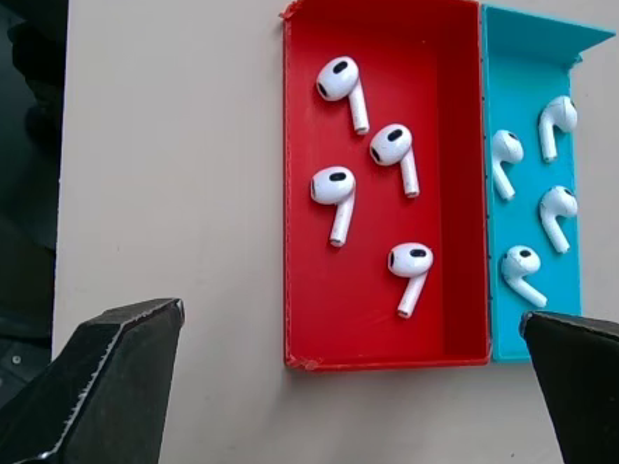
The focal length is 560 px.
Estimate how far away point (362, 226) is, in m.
0.229
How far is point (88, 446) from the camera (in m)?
0.062
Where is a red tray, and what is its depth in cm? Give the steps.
Location: (413, 41)
Edges: (285, 169), (483, 168)
Size in pixels = √((483 - 285)² + (169 - 168)²) = 198 px
Actual size ≈ 7.8 cm
Distance = focal length · actual size / size in pixels = 560 · 7.8 / 198 = 22.1 cm
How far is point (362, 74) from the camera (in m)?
0.236
